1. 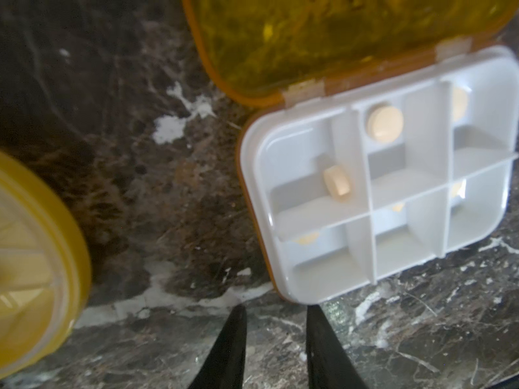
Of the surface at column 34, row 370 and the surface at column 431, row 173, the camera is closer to the surface at column 431, row 173.
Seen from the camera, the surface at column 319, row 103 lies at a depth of 0.062 m.
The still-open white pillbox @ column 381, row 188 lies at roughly 0.077 m from the camera.
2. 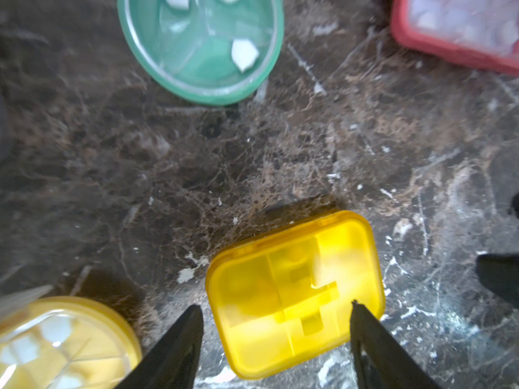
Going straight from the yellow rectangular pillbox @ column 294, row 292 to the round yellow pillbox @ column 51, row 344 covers 0.127 m.
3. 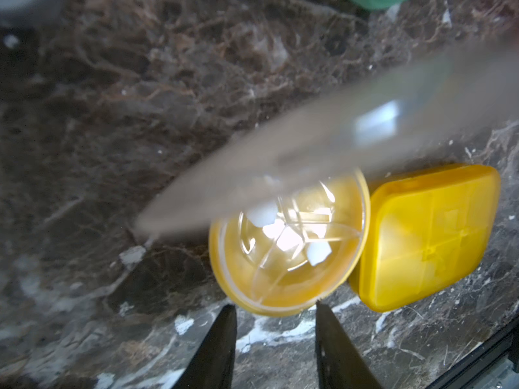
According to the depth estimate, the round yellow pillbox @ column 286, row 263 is 0.099 m from the camera.
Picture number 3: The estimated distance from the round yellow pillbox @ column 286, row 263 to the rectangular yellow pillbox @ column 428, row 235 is 0.077 m.
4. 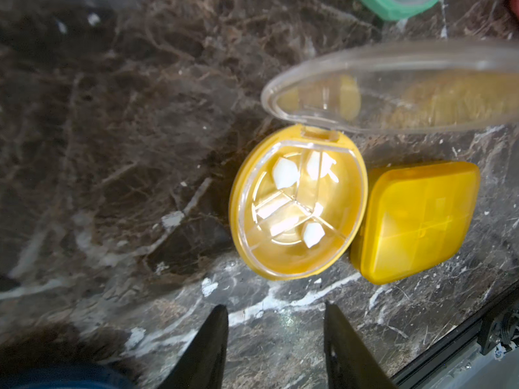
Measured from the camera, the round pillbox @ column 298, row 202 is 0.109 m away.
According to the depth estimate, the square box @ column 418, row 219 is 0.127 m from the camera.
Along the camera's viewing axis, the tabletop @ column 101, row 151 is 0.085 m out.
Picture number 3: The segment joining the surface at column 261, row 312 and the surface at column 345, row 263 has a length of 0.044 m.
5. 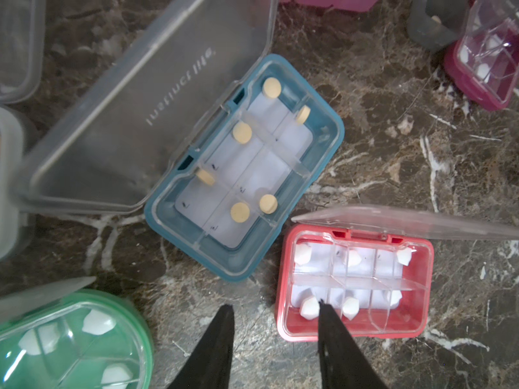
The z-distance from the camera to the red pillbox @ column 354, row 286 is 0.151 m.
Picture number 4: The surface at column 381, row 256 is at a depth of 0.127 m.
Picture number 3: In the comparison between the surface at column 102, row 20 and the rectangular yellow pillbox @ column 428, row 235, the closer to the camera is the surface at column 102, row 20.
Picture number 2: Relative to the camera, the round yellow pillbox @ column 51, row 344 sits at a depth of 0.119 m.
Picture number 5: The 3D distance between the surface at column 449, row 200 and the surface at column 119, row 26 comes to 0.260 m.
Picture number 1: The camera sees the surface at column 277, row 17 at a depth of 0.064 m.
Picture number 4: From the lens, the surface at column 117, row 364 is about 0.110 m away.
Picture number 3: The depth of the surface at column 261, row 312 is 0.092 m.
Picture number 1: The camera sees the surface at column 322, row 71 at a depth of 0.070 m.
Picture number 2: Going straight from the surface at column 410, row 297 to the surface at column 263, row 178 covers 0.137 m.
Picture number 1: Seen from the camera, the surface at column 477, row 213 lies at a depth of 0.084 m.
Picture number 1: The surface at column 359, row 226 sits 0.077 m from the camera.
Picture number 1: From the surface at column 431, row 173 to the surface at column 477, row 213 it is 0.036 m.
